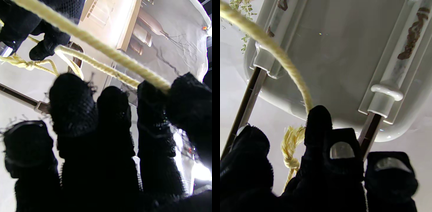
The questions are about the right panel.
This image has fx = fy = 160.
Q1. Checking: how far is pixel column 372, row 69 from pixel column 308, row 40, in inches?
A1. 2.4 inches

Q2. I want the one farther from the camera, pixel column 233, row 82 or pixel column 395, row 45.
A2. Pixel column 233, row 82

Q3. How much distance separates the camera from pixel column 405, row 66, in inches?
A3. 5.2 inches

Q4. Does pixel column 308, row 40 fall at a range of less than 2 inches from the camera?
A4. No

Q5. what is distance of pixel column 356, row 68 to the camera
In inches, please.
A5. 5.5 inches

